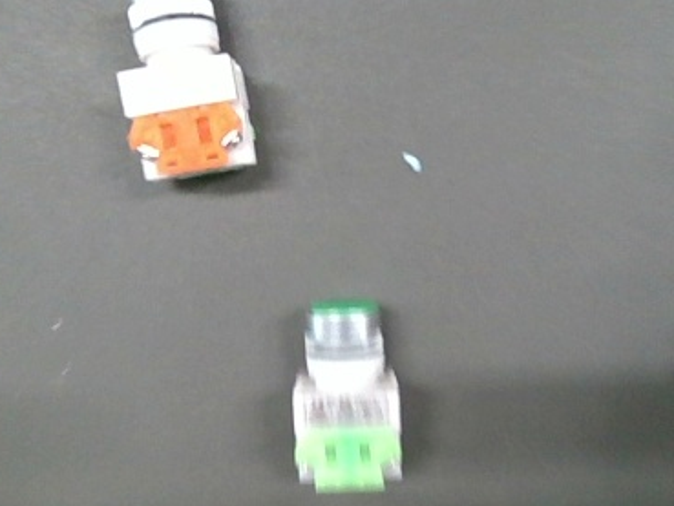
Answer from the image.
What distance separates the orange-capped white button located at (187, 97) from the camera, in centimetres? around 23.2 cm
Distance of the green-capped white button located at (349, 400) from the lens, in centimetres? around 23.8 cm
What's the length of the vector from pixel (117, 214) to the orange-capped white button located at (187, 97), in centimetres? around 5.8 cm
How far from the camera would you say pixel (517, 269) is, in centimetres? around 26.2 cm
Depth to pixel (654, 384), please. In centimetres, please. around 26.3 cm
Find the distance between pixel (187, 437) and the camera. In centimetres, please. around 26.9 cm
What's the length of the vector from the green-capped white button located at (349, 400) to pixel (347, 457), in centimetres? around 2.0 cm
